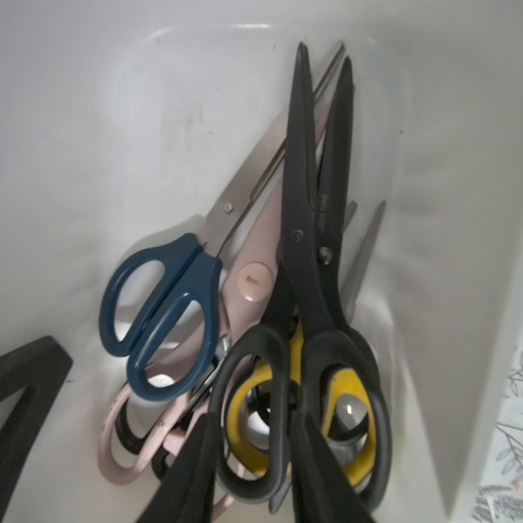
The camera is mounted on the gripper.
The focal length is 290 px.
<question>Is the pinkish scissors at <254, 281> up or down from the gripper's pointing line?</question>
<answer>up</answer>
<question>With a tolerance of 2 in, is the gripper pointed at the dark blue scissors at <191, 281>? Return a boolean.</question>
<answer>true</answer>
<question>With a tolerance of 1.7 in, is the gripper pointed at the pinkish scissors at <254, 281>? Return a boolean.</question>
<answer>true</answer>
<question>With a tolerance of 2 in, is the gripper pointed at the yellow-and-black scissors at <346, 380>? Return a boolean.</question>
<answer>true</answer>
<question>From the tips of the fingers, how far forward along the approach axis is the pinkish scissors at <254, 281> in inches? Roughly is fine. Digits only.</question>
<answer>2</answer>
